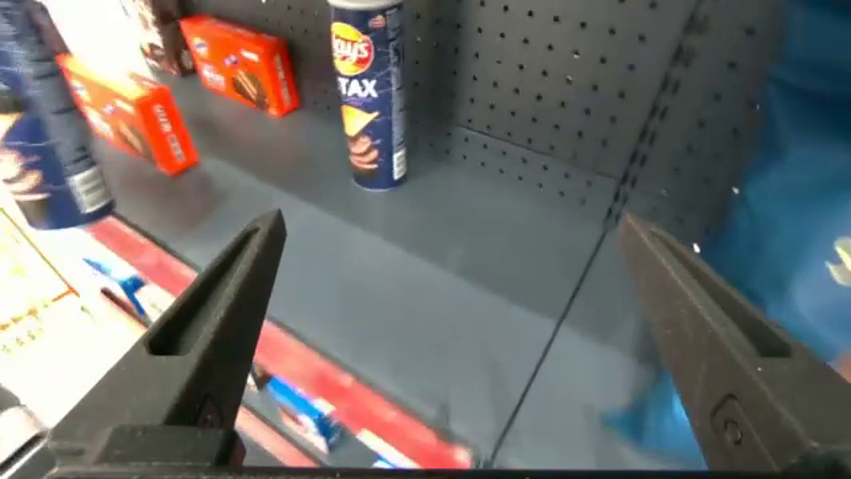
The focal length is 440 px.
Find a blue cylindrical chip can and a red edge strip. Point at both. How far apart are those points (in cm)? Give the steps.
Blue cylindrical chip can: at (367, 40), depth ≈ 38.1 cm
Red edge strip: at (364, 411), depth ≈ 35.1 cm
Difference in the image plane ≈ 31.0 cm
Depth difference = 38.1 - 35.1 = 3.0 cm
Straight-line distance = √(difference in the image plane² + depth difference²) = √(31.0² + 3.0²) = 31.1 cm
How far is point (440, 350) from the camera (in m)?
0.36
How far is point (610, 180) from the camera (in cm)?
43.5
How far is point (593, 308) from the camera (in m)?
0.39
